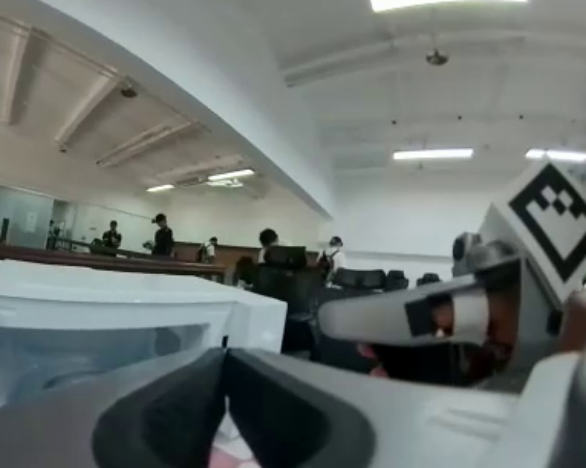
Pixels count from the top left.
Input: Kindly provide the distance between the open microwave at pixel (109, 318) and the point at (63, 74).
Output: About 4.46 meters
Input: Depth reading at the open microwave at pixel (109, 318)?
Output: About 0.19 meters
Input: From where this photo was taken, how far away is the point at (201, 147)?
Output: About 4.44 meters
